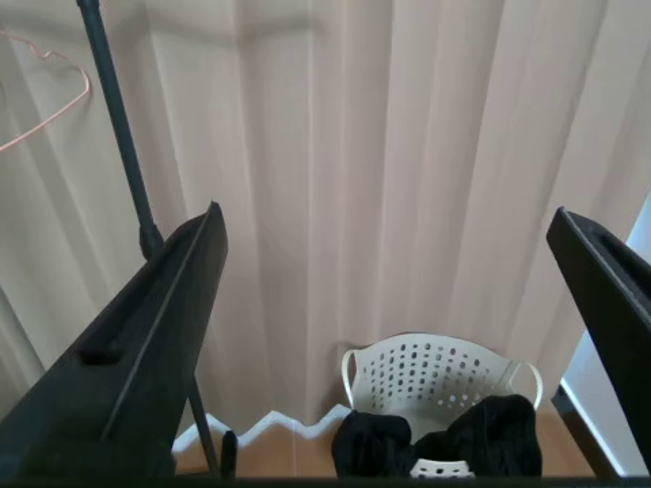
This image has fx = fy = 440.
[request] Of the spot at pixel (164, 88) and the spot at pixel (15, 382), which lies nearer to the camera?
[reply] spot at pixel (164, 88)
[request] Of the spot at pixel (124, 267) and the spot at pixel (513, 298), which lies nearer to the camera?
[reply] spot at pixel (124, 267)
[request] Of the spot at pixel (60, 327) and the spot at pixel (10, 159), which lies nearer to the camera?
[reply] spot at pixel (10, 159)
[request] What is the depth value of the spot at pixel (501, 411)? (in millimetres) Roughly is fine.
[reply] 910
